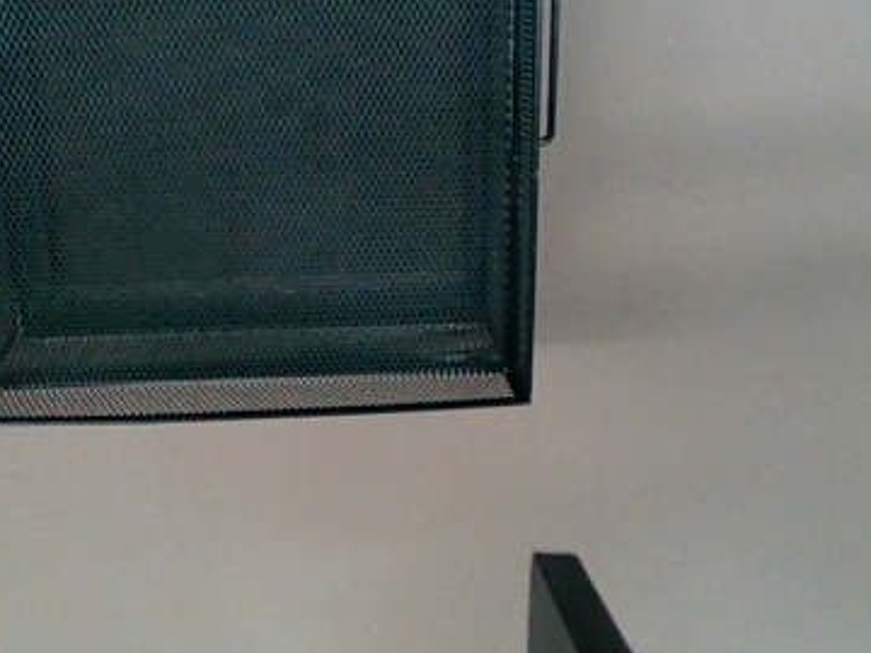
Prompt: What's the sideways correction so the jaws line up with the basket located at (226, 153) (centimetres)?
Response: 3.9 cm left

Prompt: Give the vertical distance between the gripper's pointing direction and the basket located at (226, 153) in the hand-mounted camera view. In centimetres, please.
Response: 6.4 cm up

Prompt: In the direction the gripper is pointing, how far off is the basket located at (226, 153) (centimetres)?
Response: 34.6 cm

